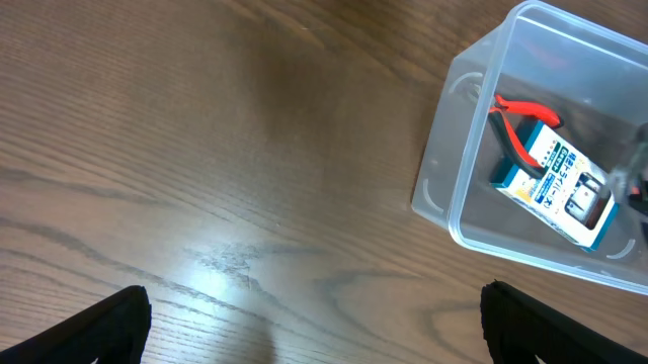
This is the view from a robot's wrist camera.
i need the depth for the container seen at (550, 60)
Round it. Answer in a sentence.
Answer: The camera depth at the container seen at (550, 60) is 0.30 m.
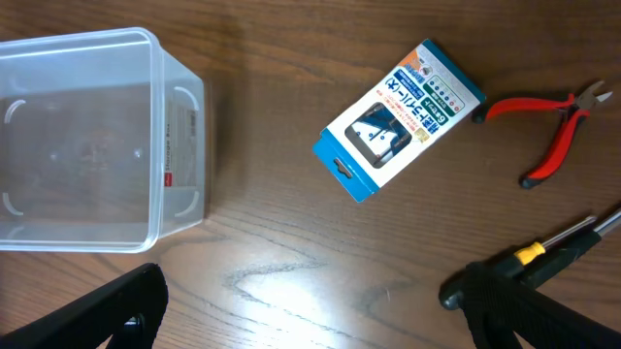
i need the depth for the box seen at (425, 96)
Round it. Answer in a sentence.
Answer: The camera depth at the box seen at (425, 96) is 0.28 m.
